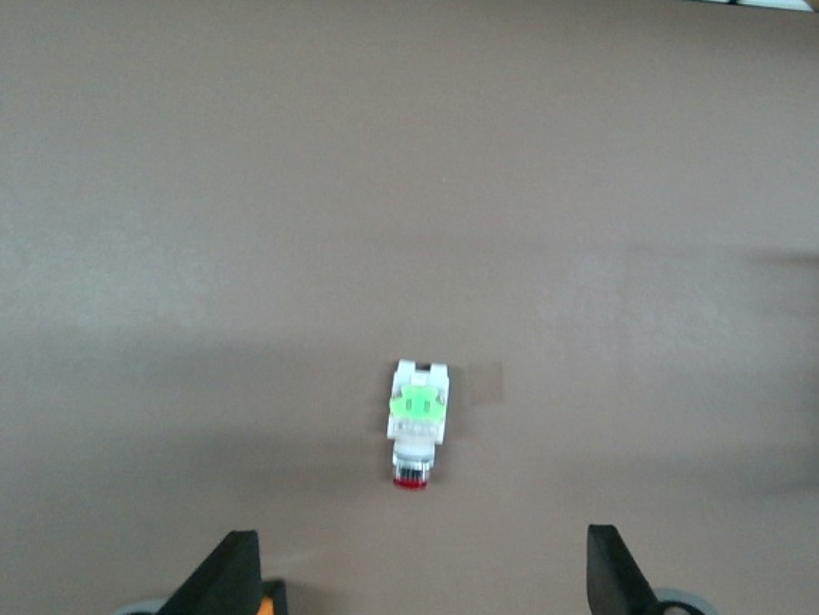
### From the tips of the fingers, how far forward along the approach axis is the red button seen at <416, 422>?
Around 196 mm.

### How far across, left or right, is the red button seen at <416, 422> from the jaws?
Left by 19 mm.

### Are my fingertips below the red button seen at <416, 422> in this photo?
Yes.

